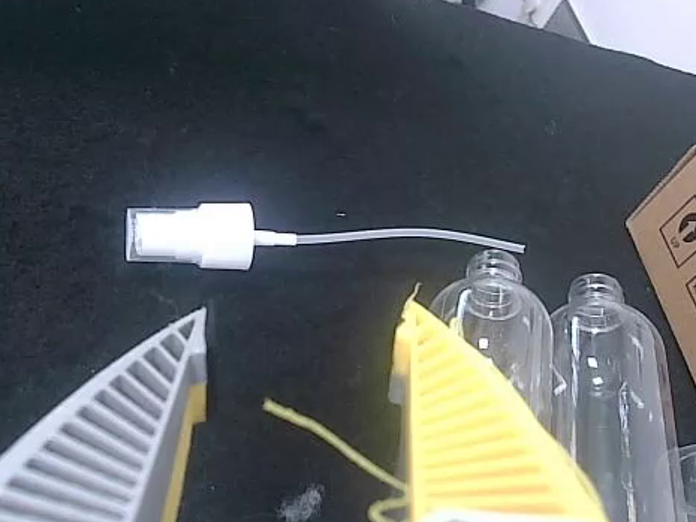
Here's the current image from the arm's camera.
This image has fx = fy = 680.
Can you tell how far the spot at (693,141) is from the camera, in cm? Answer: 40.9 centimeters.
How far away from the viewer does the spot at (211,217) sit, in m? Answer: 0.229 meters.
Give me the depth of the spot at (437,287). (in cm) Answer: 26.6 centimeters.
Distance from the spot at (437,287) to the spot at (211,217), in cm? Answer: 9.2 centimeters.
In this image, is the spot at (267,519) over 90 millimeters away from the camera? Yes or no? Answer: Yes.
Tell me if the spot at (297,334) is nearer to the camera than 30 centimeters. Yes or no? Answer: Yes.
